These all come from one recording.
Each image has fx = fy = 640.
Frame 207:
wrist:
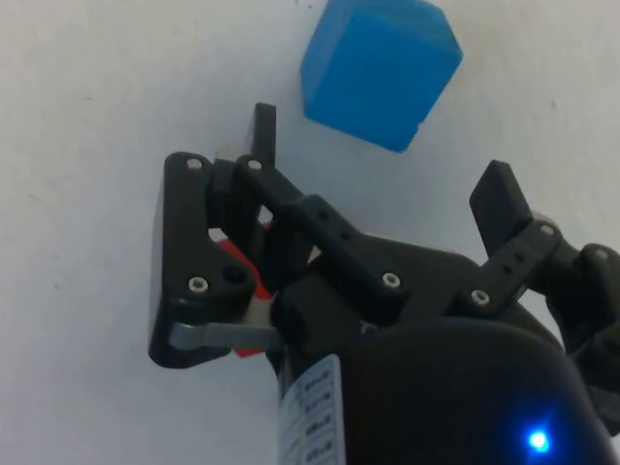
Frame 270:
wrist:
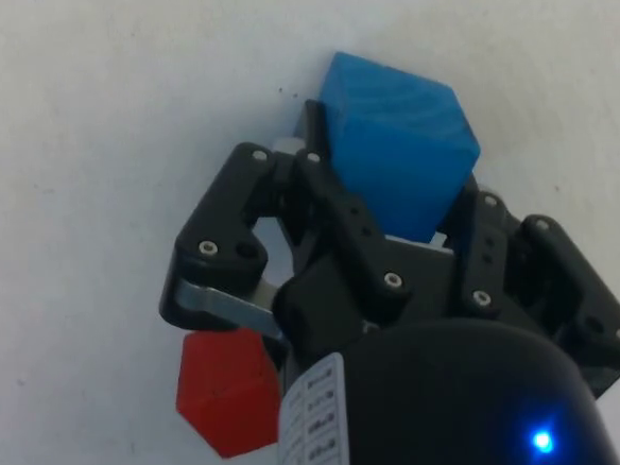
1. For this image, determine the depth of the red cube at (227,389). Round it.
30 cm
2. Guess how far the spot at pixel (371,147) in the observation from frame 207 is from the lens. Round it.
34 cm
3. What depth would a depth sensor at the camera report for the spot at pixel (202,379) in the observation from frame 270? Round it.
32 cm
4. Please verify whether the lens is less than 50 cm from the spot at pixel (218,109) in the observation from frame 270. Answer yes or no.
yes
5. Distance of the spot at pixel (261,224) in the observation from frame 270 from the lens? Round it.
31 cm
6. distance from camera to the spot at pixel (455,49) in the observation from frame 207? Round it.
25 cm
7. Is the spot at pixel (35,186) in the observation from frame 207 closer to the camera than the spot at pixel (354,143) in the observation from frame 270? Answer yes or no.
no
